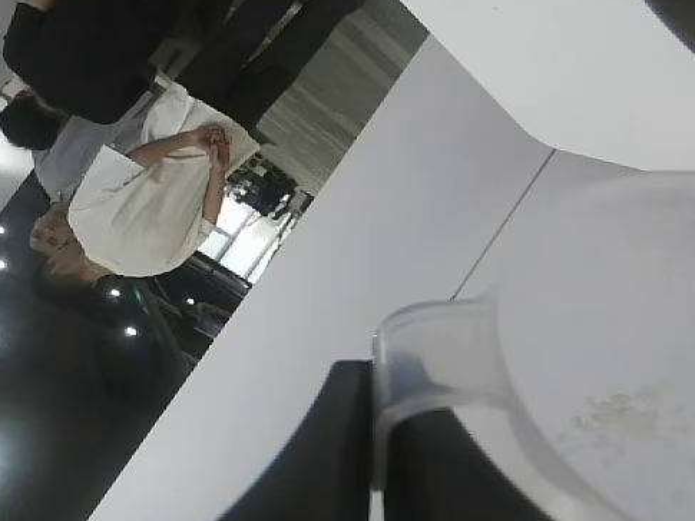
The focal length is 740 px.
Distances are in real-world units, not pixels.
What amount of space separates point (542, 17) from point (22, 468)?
3.357 metres

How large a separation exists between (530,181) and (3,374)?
3.257 metres

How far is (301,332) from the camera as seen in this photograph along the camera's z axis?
0.799m

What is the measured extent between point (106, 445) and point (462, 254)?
10.381 feet

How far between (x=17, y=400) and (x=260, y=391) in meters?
2.947

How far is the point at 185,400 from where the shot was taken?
884 millimetres

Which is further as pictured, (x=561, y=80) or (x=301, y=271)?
(x=301, y=271)

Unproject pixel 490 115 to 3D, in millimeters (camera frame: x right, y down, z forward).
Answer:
(143, -145, 736)

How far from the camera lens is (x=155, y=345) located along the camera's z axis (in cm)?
386.1

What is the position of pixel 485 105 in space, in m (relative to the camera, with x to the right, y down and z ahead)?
(0.139, -0.157, 0.745)

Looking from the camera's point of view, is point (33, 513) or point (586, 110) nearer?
point (586, 110)

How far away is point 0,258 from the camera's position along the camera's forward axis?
359.7 cm

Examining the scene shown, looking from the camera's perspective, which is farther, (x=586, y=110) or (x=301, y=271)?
(x=301, y=271)

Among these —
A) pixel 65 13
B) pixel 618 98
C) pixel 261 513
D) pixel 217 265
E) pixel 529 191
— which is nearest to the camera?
pixel 261 513

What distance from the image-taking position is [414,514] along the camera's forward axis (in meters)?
0.080

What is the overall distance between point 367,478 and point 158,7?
2318 mm

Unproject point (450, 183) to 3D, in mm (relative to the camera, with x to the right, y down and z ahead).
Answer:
(103, -77, 740)

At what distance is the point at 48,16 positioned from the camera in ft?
7.167

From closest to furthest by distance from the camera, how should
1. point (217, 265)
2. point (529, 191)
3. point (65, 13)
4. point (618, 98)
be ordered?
point (618, 98), point (529, 191), point (65, 13), point (217, 265)

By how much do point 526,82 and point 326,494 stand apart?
1.479 feet

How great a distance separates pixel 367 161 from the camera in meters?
0.832

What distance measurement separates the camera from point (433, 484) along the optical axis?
84 mm

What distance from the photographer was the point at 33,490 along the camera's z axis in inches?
127.15
